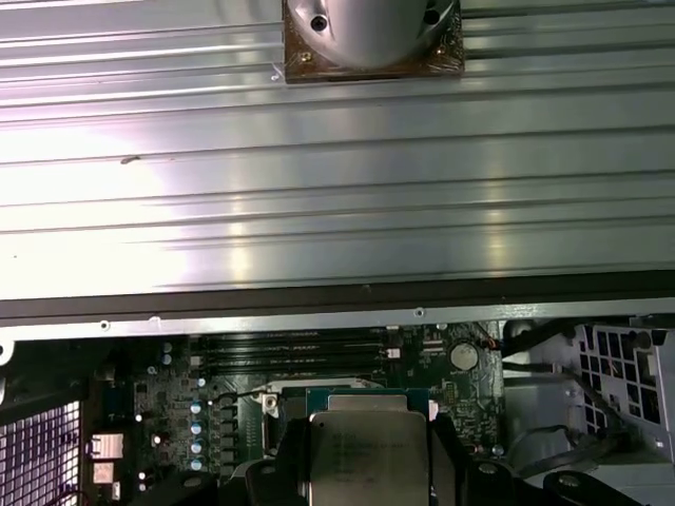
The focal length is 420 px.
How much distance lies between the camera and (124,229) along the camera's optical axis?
0.375 meters

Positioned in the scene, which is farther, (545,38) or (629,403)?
(545,38)

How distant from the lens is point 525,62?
0.372 m

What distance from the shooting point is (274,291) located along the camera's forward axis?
0.600 ft

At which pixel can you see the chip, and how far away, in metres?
[366, 455], 0.148 metres

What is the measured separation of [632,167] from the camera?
1.186ft

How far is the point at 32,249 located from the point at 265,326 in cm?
32.1

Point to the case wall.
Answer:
(316, 306)

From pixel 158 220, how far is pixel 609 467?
37.5 cm

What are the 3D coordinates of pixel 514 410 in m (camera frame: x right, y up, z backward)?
(0.141, -0.120, -0.329)

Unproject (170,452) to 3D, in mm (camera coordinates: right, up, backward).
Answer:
(-128, -149, -319)

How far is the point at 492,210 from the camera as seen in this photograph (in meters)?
0.364

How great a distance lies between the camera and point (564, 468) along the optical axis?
0.245 meters

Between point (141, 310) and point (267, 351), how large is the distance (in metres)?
0.154

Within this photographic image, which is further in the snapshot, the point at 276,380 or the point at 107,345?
the point at 276,380

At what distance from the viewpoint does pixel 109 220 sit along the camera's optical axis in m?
0.377

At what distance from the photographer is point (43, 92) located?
39.4 centimetres

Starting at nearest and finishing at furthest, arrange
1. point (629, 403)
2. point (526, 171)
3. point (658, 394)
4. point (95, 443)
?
point (658, 394) < point (629, 403) < point (95, 443) < point (526, 171)

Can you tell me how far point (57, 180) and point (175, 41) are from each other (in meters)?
0.171
